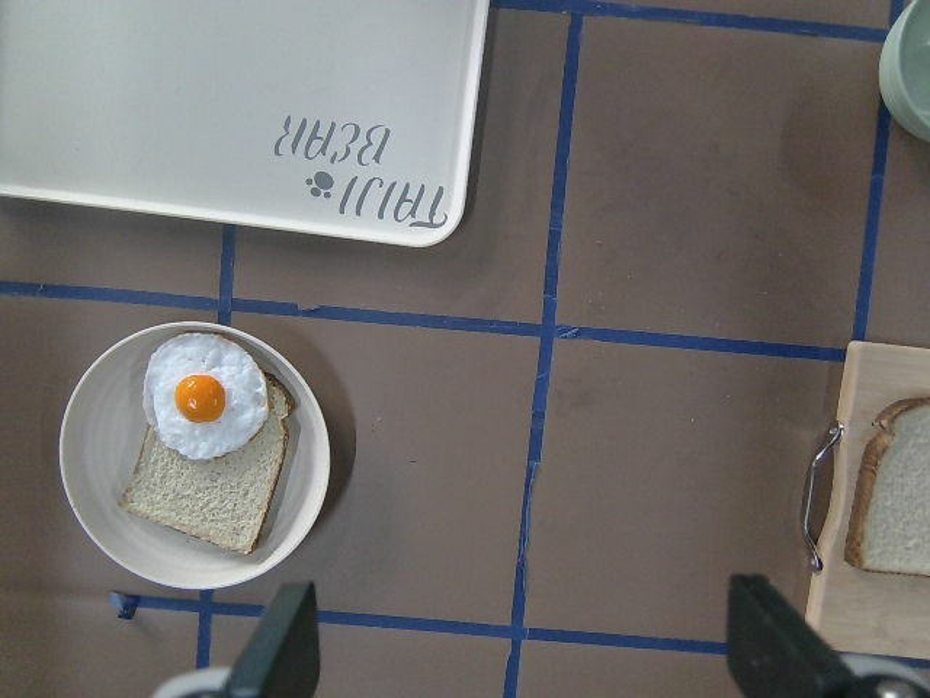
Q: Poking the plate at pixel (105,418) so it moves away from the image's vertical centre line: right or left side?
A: right
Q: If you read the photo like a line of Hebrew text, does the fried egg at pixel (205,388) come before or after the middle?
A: after
